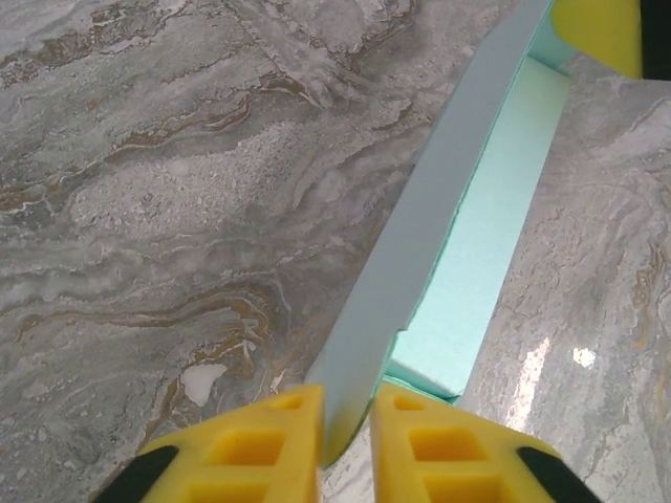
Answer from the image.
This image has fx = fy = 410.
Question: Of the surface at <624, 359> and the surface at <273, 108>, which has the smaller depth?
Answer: The surface at <624, 359>.

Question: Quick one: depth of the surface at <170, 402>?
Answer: 19.8 centimeters.

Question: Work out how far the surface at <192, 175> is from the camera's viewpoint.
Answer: 24.8 centimeters.

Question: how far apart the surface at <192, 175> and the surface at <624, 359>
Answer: 27.6 centimeters.

